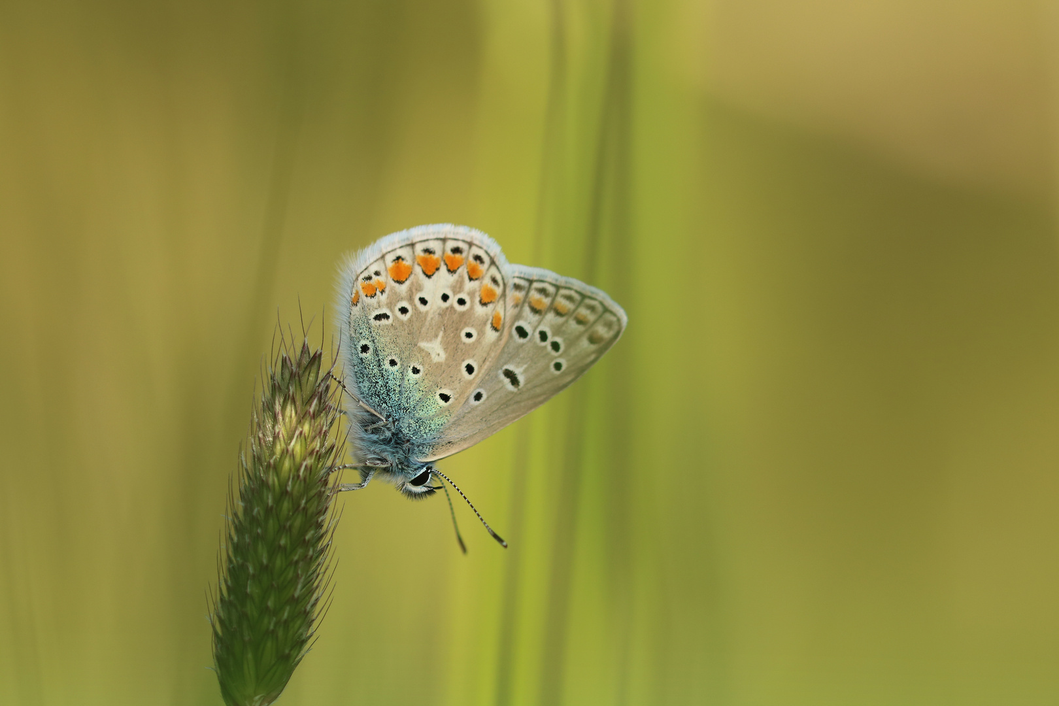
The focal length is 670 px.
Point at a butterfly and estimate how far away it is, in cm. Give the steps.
Pixel: (454, 347)
Edge pixels: (350, 417), (569, 278)
Apparent size = √((569 − 350)² + (417 − 278)²) = 259 px
Real size ≈ 1.7 cm
Distance from the camera = focal length × real size / apparent size = 670 × 1.7 / 259 = 4.4 cm
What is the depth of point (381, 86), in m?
0.048
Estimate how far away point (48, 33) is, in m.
0.040
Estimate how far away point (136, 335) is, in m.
0.041
